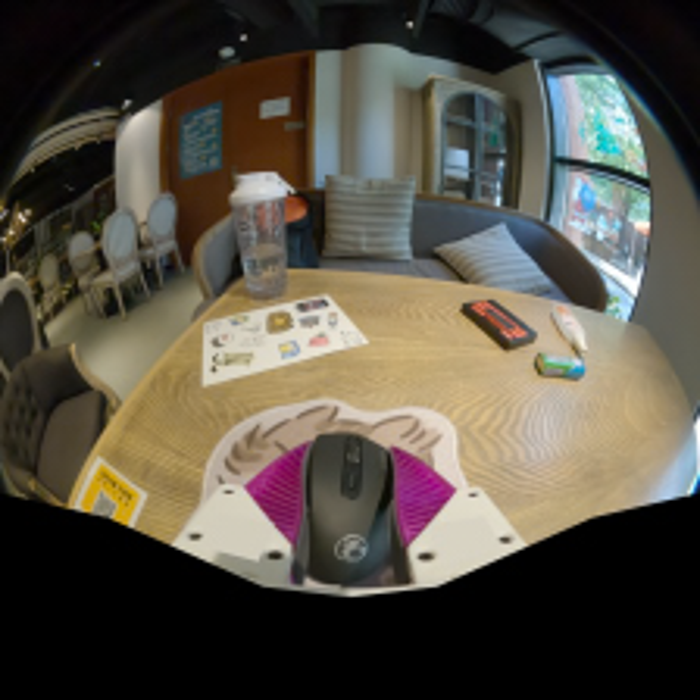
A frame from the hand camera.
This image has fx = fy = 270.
please estimate depth for the surface at (135, 270)
[A] 620.5cm
[B] 1094.3cm
[C] 199.5cm
[D] 351.8cm
C
What's the z-distance of the surface at (179, 385) from the camera?
[A] 29.3cm
[B] 160.4cm
[C] 91.0cm
[D] 51.6cm
A
Is it the surface at (439, 382) or the surface at (454, 154) that's closer to the camera?
[A] the surface at (454, 154)
[B] the surface at (439, 382)
B
Checking: how far is the surface at (510, 185) from my camera right now?
[A] 68.6cm
[B] 111.4cm
[C] 180.9cm
C
hey which is further back, the surface at (404, 517) or the surface at (460, 270)
[A] the surface at (460, 270)
[B] the surface at (404, 517)
A
